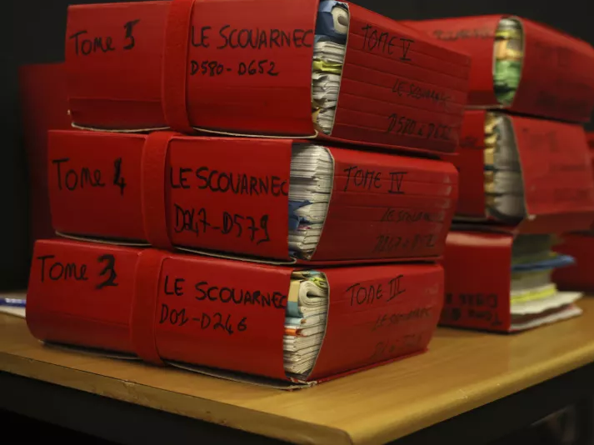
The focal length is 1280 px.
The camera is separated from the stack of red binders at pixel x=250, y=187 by 1.119 m.
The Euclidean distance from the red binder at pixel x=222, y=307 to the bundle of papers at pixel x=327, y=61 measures 0.233 m.
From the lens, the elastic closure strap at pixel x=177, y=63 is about 1.160 m away.
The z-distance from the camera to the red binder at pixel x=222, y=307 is 1.116 m.
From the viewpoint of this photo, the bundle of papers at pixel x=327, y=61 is 1.123 m away.
